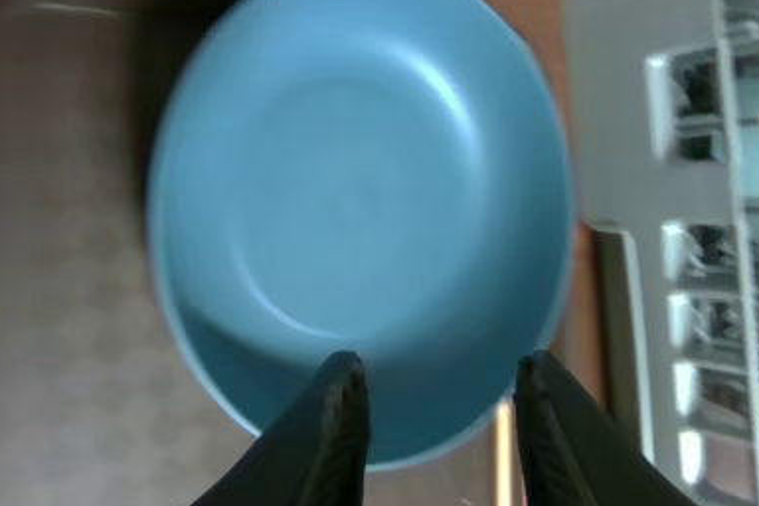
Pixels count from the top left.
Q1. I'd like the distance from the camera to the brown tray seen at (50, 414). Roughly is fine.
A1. Its depth is about 22 centimetres.

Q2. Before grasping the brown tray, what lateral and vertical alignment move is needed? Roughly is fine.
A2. 13 centimetres left and 10 centimetres down, roughly.

